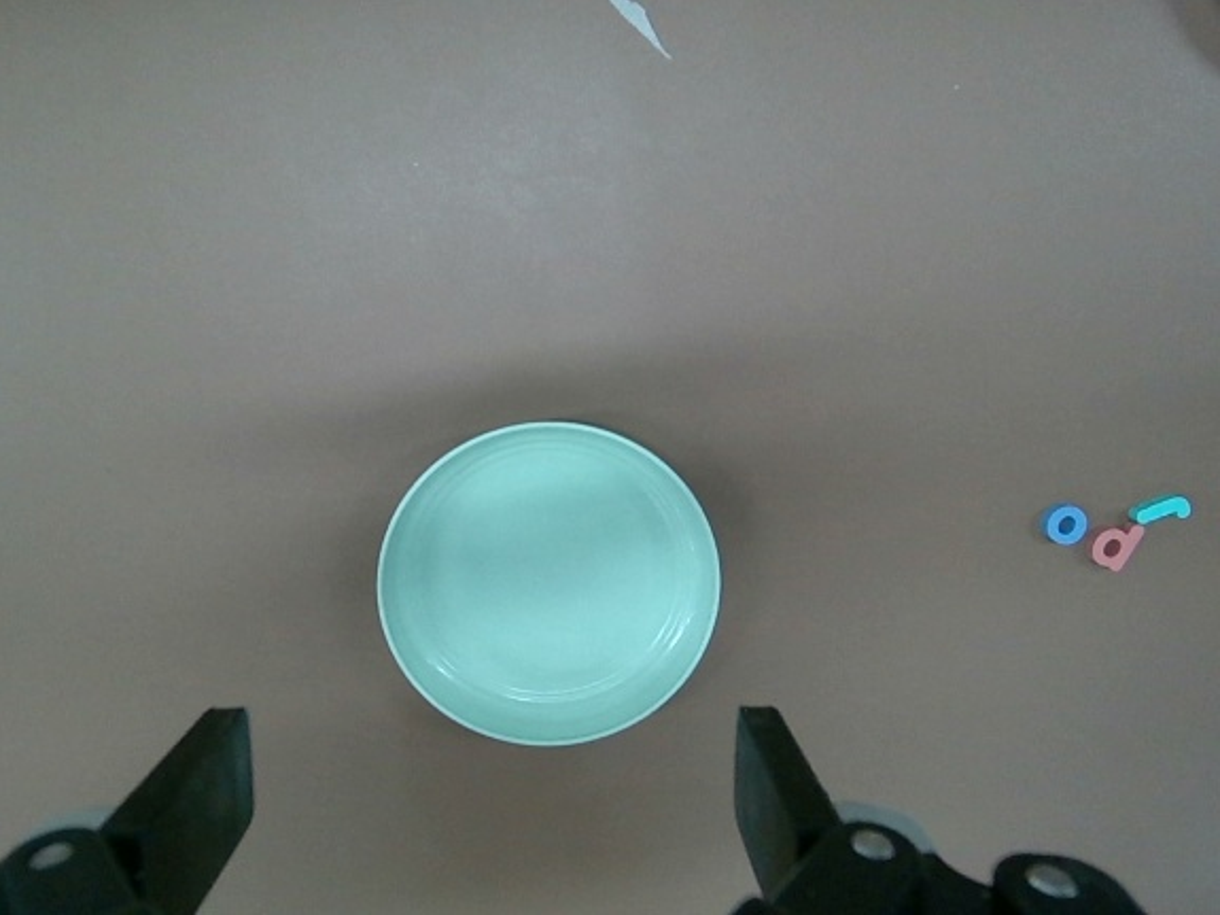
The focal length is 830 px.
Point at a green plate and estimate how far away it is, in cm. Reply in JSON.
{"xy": [548, 587], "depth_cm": 49.8}
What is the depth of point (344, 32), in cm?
44.4
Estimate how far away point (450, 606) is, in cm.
49.8
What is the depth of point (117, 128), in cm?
45.0
